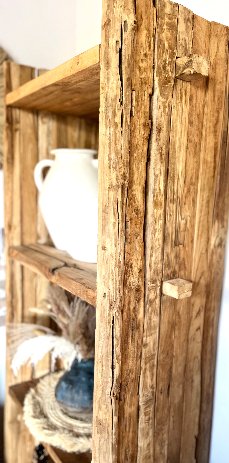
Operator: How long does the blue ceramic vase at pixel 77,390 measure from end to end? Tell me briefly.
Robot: Judging from the image, the blue ceramic vase at pixel 77,390 is about 17.6 cm long.
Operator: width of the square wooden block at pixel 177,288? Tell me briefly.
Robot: The estimated width of the square wooden block at pixel 177,288 is 4.6 cm.
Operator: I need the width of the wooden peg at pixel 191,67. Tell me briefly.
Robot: Side to side, the width of the wooden peg at pixel 191,67 is about 5.4 cm.
